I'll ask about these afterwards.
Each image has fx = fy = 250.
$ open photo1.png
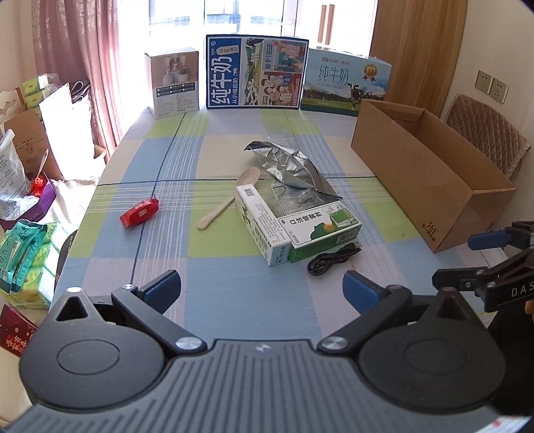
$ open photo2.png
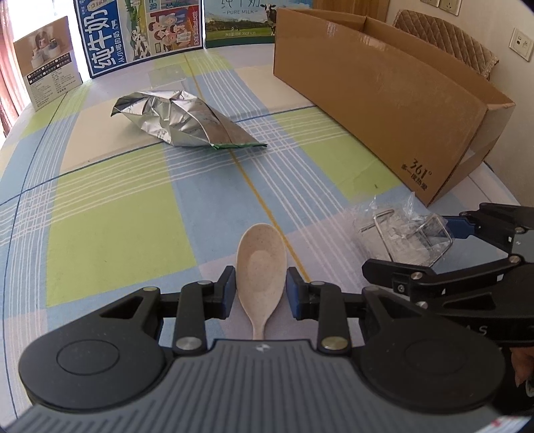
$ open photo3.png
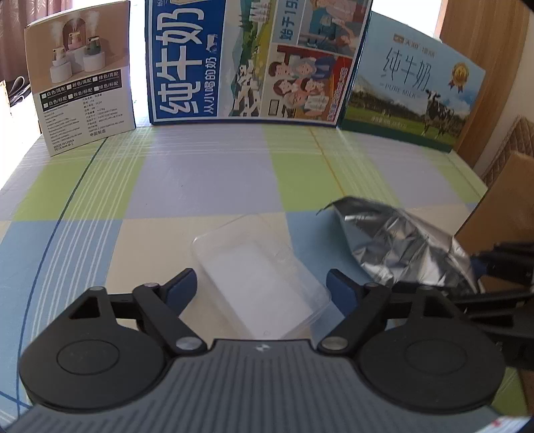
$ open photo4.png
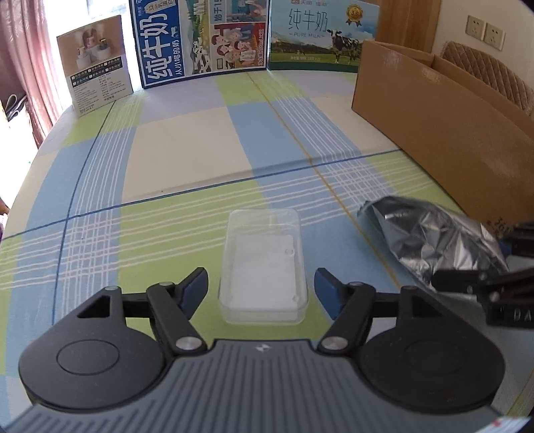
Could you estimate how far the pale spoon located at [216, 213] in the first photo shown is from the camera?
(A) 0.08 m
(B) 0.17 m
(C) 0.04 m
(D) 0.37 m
(D)
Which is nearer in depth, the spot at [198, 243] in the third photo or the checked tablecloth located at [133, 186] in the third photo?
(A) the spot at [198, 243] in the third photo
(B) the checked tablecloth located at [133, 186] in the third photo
(A)
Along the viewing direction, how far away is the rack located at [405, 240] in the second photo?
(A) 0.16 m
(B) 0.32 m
(A)
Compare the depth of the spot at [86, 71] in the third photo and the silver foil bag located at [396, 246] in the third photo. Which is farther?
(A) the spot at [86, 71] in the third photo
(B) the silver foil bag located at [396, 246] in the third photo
(A)
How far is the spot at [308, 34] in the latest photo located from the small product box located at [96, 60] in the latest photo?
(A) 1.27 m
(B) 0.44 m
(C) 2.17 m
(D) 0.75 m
(B)
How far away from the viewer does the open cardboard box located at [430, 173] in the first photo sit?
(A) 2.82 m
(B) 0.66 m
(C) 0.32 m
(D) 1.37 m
(C)
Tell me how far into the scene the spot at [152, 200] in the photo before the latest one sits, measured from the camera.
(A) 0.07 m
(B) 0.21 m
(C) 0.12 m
(B)
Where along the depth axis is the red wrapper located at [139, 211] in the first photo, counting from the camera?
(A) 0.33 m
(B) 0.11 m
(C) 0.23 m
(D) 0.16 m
(A)
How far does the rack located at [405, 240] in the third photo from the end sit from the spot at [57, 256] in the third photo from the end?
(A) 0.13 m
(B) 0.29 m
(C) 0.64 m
(B)
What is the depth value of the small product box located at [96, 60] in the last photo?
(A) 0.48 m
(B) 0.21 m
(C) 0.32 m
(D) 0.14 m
(C)
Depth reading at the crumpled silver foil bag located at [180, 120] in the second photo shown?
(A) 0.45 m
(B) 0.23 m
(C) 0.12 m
(B)
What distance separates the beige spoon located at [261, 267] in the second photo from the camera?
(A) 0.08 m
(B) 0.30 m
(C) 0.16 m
(C)
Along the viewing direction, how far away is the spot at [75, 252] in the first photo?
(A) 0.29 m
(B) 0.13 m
(A)
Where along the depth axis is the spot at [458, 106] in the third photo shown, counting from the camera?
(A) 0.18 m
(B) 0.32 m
(B)
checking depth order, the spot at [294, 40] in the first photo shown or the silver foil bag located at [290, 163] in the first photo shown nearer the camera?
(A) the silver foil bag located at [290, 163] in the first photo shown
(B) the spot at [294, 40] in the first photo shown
(A)
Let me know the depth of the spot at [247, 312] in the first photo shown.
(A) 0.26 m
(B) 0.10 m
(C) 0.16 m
(A)
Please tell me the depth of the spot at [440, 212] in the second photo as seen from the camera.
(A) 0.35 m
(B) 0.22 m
(B)
